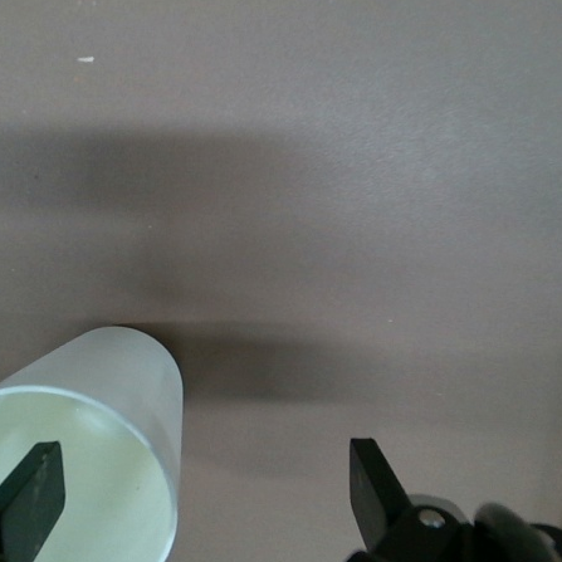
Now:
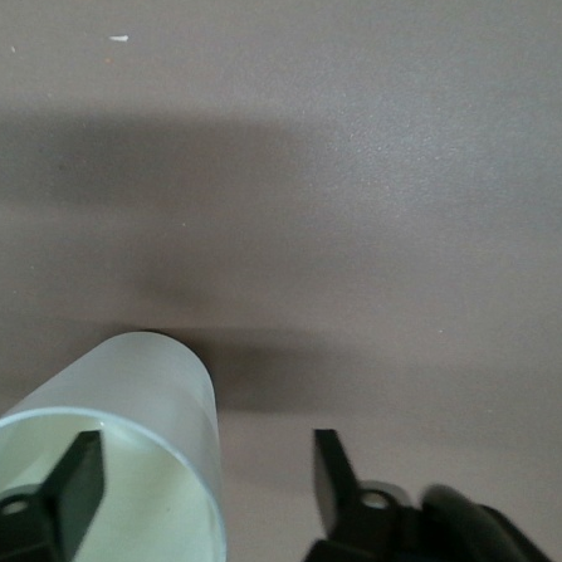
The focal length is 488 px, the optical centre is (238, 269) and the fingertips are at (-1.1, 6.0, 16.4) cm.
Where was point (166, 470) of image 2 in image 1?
[135, 453]
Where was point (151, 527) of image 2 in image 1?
[123, 504]
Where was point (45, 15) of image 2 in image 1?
[19, 40]
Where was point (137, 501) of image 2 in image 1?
[110, 480]
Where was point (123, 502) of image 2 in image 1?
[97, 481]
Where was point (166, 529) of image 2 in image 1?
[135, 507]
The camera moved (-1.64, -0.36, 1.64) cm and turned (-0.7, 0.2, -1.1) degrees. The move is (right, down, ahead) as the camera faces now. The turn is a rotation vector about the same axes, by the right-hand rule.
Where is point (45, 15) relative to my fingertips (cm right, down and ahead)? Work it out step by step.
In image 1: (19, 40)
Lens distortion: small
Corrected for the turn = (19, 40) rotated by (0.7, -0.2, 1.1) degrees = (20, 28)
Disparity in x = 20 - 45 = -25 px
Pixels from centre = 20 - 238 = -218 px
Depth = (focal length × move right - pixels from centre × move ahead) / disparity = (488 × (-1.64) - (-218) × 1.64) / (-25) = (-800.32 - (-357.52)) / (-25) = -442.8 / (-25) = 17.7 cm
Right of the camera = (x - centre x) × depth / focal length = (45 - 238) × 17.7 / 488 = -7.0 cm
Down from the camera = (y - centre y) × depth / focal length = (15 - 269) × 17.7 / 488 = -9.2 cm
Offset = (right, down, depth) - fingertips = (-7.0, -9.2, 17.7) - (-1.1, 6.0, 16.4) = (-5.9, -15.2, 1.3) cm
Would the fingertips close on that exact spot? no
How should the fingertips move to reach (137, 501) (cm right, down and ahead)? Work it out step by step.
In image 1: (110, 480)
Lens distortion: small
Corrected for the turn = (110, 480) rotated by (0.7, -0.2, 1.1) degrees = (105, 471)
Disparity in x = 105 - 137 = -32 px
Pixels from centre = 105 - 238 = -133 px
Depth = (focal length × move right - pixels from centre × move ahead) / disparity = (488 × (-1.64) - (-133) × 1.64) / (-32) = (-800.32 - (-218.12)) / (-32) = -582.2 / (-32) = 18.2 cm
Right of the camera = (x - centre x) × depth / focal length = (137 - 238) × 18.2 / 488 = -3.8 cm
Down from the camera = (y - centre y) × depth / focal length = (501 - 269) × 18.2 / 488 = 8.7 cm
Offset = (right, down, depth) - fingertips = (-3.8, 8.7, 18.2) - (-1.1, 6.0, 16.4) = (-2.7, 2.7, 1.8) cm
Would the fingertips close on that exact spot? no
